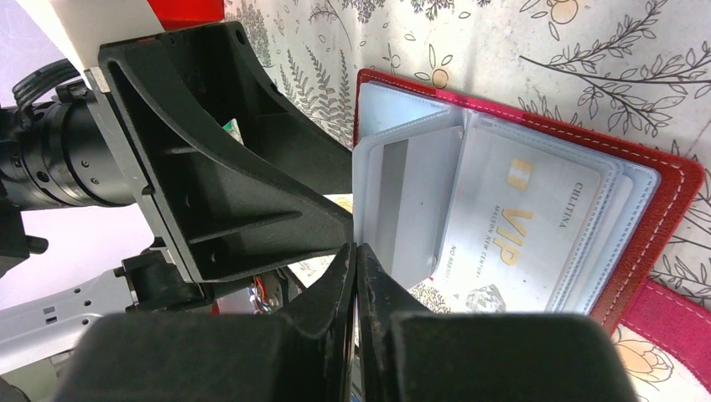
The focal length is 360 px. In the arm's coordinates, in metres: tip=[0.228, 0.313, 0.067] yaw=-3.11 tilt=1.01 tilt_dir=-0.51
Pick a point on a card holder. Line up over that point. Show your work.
Card holder: at (657, 180)
Going straight down, the gripper lands at: (404, 231)
Error right in the picture ≈ 0.074 m
Error up in the picture ≈ 0.039 m
Picture right, in the arm's axes = (cos(yaw), sin(yaw)) = (cos(-3.11), sin(-3.11)) = (-1.000, -0.032)
Picture up, in the arm's axes = (-sin(yaw), cos(yaw)) = (0.032, -1.000)
Move = error right × picture right + error up × picture up = 0.074 × (-1.000, -0.032) + 0.039 × (0.032, -1.000) = (-0.073, -0.041) m
Target = tip + move = (0.228, 0.313) + (-0.073, -0.041) = (0.155, 0.272) m
Length of the move = √((-0.073)² + (-0.041)²) = 0.084 m
Lined up before moving (within 0.02 m)? 0.084 ≥ 0.02, so no
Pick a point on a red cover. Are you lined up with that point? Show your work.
Red cover: at (680, 171)
Going straight down, the gripper lands at: (404, 231)
Error right in the picture ≈ 0.078 m
Error up in the picture ≈ 0.043 m
Picture right, in the arm's axes = (cos(yaw), sin(yaw)) = (cos(-3.11), sin(-3.11)) = (-1.000, -0.032)
Picture up, in the arm's axes = (-sin(yaw), cos(yaw)) = (0.032, -1.000)
Move = error right × picture right + error up × picture up = 0.078 × (-1.000, -0.032) + 0.043 × (0.032, -1.000) = (-0.077, -0.045) m
Target = tip + move = (0.228, 0.313) + (-0.077, -0.045) = (0.151, 0.268) m
Length of the move = √((-0.077)² + (-0.045)²) = 0.089 m
Lined up (within 0.02 m)? 0.089 ≥ 0.02, so no
